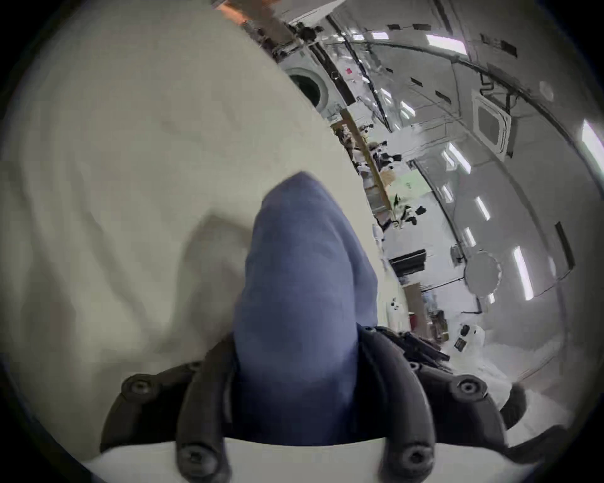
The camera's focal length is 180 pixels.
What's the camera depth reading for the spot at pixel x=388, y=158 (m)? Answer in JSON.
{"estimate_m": 3.72}
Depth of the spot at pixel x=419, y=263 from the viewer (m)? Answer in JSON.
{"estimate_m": 4.64}
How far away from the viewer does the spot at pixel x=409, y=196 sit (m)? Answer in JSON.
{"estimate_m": 4.34}
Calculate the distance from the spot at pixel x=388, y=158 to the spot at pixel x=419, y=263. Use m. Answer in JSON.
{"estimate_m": 3.16}
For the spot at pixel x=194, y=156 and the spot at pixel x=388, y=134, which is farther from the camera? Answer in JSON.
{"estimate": "spot at pixel x=388, y=134"}
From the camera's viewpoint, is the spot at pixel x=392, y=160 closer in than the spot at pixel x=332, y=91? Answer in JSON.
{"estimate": false}
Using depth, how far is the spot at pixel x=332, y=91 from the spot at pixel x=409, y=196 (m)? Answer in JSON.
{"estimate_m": 4.34}
